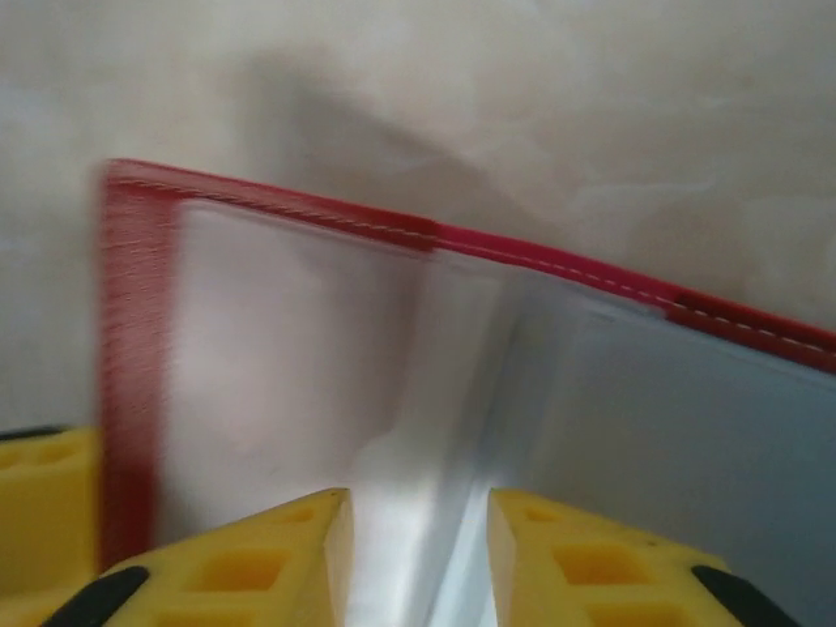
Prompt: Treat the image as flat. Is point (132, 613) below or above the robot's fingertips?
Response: below

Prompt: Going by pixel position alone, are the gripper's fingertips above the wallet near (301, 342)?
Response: no

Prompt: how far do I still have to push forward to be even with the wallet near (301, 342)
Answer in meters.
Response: 0.039

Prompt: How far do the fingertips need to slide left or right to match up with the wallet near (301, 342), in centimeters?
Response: left by 2.8

